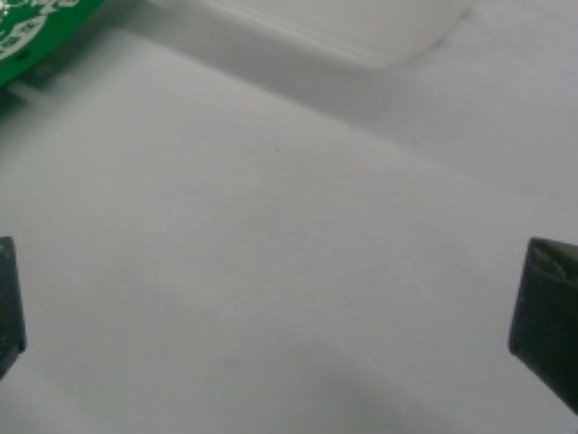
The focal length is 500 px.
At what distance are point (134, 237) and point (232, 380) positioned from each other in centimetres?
6.0

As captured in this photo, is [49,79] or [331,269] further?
[49,79]

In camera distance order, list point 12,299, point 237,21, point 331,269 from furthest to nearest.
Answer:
point 237,21, point 331,269, point 12,299

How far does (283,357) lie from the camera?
145 millimetres

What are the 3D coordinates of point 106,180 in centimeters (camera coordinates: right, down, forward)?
(-6.9, -1.4, 18.1)

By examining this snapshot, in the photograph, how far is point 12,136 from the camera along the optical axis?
0.633 feet

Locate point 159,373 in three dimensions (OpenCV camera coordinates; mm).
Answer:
(-38, 45, 141)

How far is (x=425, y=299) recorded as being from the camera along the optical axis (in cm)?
15.5

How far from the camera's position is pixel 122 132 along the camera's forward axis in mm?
194

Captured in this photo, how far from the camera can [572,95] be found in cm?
20.4

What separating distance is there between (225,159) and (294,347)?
76 mm

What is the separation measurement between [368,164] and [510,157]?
1.92 inches

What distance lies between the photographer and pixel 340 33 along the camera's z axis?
0.21 metres

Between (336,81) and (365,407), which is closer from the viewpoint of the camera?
(365,407)

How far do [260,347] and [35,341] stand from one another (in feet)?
0.23

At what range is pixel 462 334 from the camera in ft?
0.49

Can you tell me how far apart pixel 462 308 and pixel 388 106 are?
0.278 ft

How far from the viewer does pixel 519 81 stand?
8.20 inches

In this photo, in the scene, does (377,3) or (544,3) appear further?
(544,3)

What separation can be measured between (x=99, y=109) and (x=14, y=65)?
1.44 inches

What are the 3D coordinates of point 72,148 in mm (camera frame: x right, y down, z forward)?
(-86, -28, 190)

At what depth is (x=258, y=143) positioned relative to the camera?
0.19 meters

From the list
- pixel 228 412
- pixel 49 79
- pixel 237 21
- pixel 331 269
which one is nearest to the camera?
pixel 228 412
